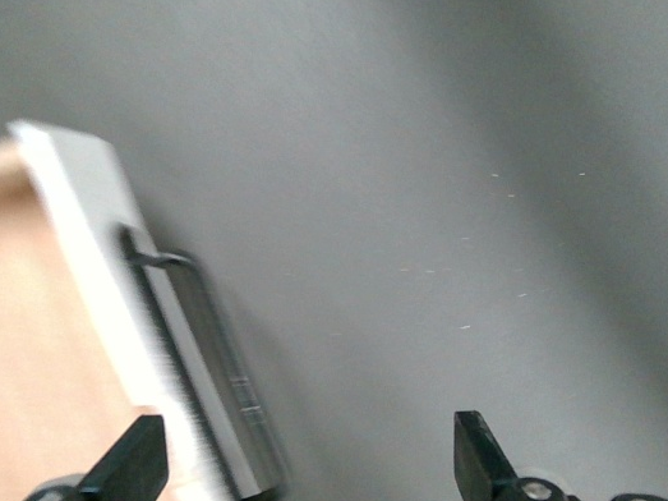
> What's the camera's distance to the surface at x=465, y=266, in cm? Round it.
44 centimeters
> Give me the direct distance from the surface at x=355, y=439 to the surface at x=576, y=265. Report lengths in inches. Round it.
10 inches
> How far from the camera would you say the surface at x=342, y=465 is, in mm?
462 millimeters
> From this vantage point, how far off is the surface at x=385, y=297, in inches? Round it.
17 inches
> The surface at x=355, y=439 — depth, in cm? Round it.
46 centimeters
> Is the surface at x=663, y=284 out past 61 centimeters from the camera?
No
